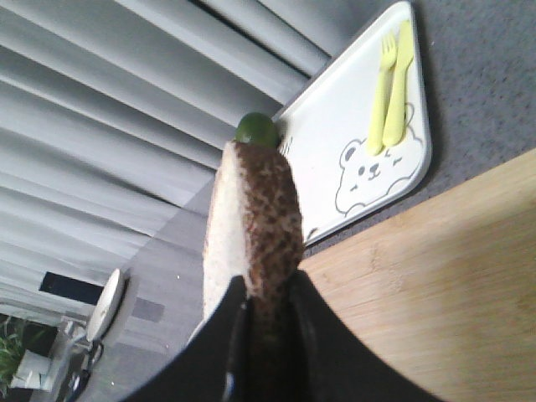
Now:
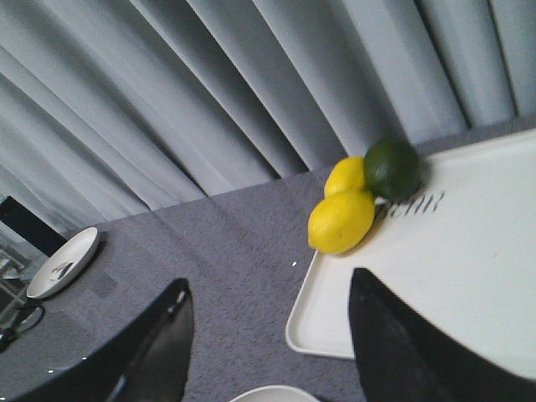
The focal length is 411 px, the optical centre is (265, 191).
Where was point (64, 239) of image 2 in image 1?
[102, 286]
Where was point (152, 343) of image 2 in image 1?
on the gripper
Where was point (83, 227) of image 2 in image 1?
[112, 272]
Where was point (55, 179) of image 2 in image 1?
[74, 244]
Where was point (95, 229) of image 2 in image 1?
[117, 270]
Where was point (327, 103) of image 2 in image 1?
[208, 105]
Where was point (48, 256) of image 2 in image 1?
[95, 305]
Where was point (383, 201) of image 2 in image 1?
hidden
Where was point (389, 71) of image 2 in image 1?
[232, 65]
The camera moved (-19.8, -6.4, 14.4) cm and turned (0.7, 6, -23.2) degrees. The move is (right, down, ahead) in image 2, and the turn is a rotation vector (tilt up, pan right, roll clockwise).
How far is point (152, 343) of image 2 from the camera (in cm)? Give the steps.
Same point in image 1: it moves with the camera, so can't triangulate
Estimated depth ~ 7.9 cm
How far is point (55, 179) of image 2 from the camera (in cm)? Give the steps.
Same point in image 1: (74, 244)
Lens distortion: small
Without the rotation = (74, 244) rotated by (-0.7, -6, 23.2) degrees = (13, 159)
Parallax in x = 13 - 55 = -42 px
Pixels from centre = 13 - 265 = -252 px
Depth = (focal length * move right - pixels from centre * move ahead) / parallax = (411 * (-19.8) - (-252) * 14.4) / (-42) = (-8137.8 - (-3628.8)) / (-42) = -4509 / (-42) = 107.4 cm
